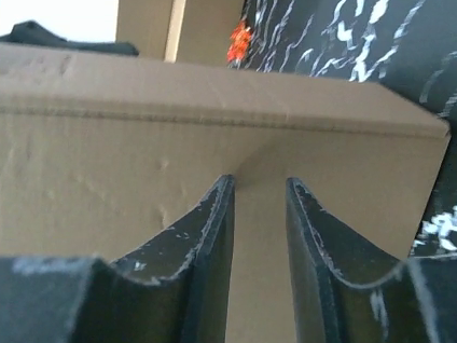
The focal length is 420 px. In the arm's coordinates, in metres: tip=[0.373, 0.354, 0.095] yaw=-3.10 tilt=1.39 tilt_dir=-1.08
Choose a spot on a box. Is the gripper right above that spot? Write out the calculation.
Box: at (59, 152)
Spot straight below the gripper: (426, 184)
Offset right in the image ≈ -0.012 m
Offset up in the image ≈ 0.007 m
Image right, in the arm's axes = (cos(yaw), sin(yaw)) = (cos(-3.10), sin(-3.10)) = (-0.999, -0.042)
Image up, in the arm's axes = (-sin(yaw), cos(yaw)) = (0.042, -0.999)
Move = offset right · image right + offset up · image up = -0.012 · (-0.999, -0.042) + 0.007 · (0.042, -0.999) = (0.012, -0.006) m
Target = tip + move = (0.373, 0.354) + (0.012, -0.006) = (0.385, 0.348) m
Distance to move = √(0.012² + (-0.006)²) = 0.013 m
Lined up (within 0.02 m)? 0.013 < 0.02, so yes
